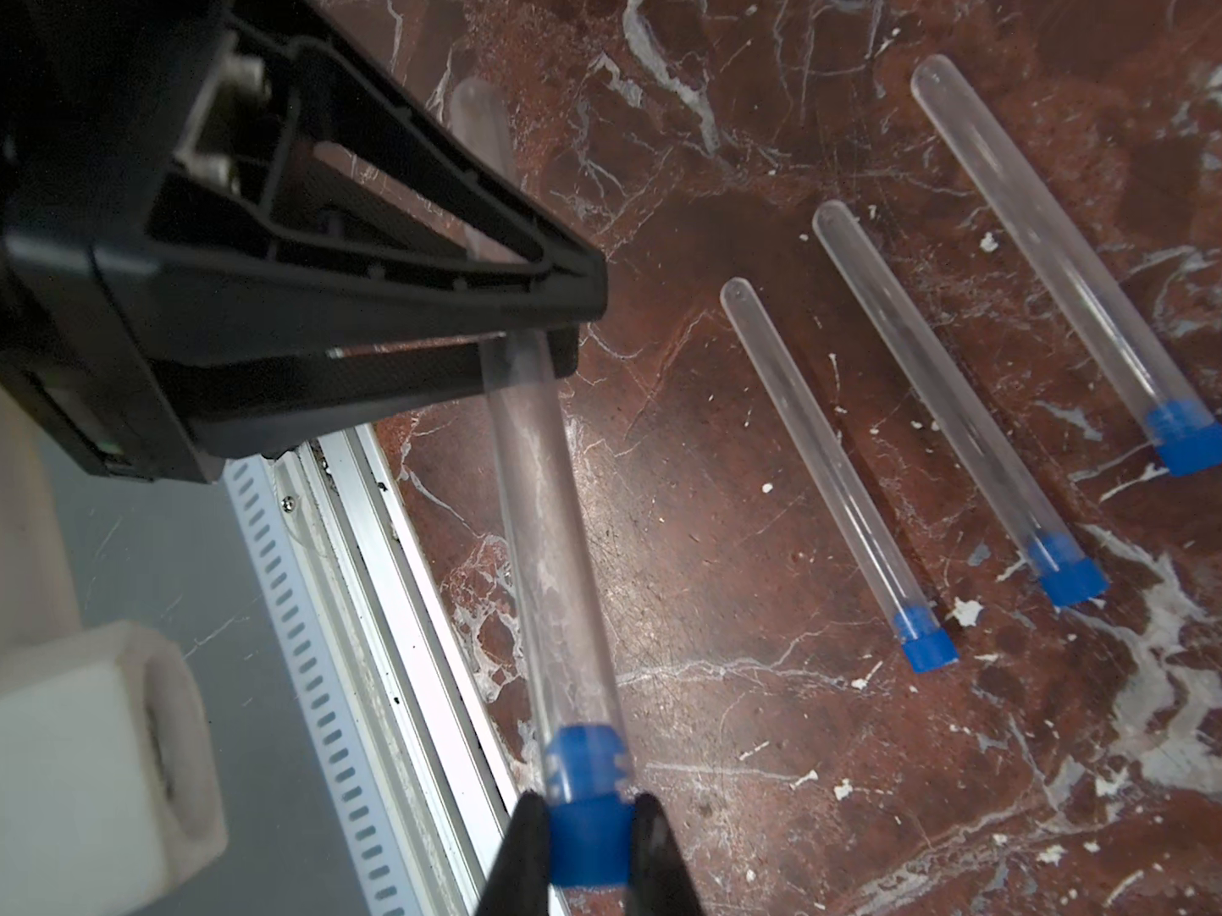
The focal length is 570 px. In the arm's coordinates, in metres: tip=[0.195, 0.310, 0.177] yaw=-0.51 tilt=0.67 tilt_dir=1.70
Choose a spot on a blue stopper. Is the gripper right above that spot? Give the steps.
Blue stopper: at (1197, 445)
Going straight down, the gripper lands at: (585, 816)
Error right in the picture ~ 0.136 m
Error up in the picture ~ 0.069 m
Picture right, in the arm's axes = (cos(yaw), sin(yaw)) = (cos(-0.51), sin(-0.51)) = (0.873, -0.488)
Picture up, in the arm's axes = (-sin(yaw), cos(yaw)) = (0.488, 0.873)
Move = error right * picture right + error up * picture up = 0.136 * (0.873, -0.488) + 0.069 * (0.488, 0.873) = (0.152, -0.006) m
New position = tip + move = (0.195, 0.310) + (0.152, -0.006) = (0.347, 0.304) m
Length of the move = sqrt(0.152**2 + (-0.006)**2) = 0.152 m
Lined up (within 0.02 m)? 0.152 >= 0.02, so no
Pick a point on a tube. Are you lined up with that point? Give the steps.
Tube: at (881, 561)
Going straight down, the gripper lands at: (585, 816)
Error right in the picture ~ 0.050 m
Error up in the picture ~ 0.032 m
Picture right, in the arm's axes = (cos(yaw), sin(yaw)) = (cos(-0.51), sin(-0.51)) = (0.873, -0.488)
Picture up, in the arm's axes = (-sin(yaw), cos(yaw)) = (0.488, 0.873)
Move = error right * picture right + error up * picture up = 0.050 * (0.873, -0.488) + 0.032 * (0.488, 0.873) = (0.059, 0.004) m
New position = tip + move = (0.195, 0.310) + (0.059, 0.004) = (0.254, 0.314) m
Length of the move = sqrt(0.059**2 + 0.004**2) = 0.059 m
Lined up (within 0.02 m)? 0.059 >= 0.02, so no
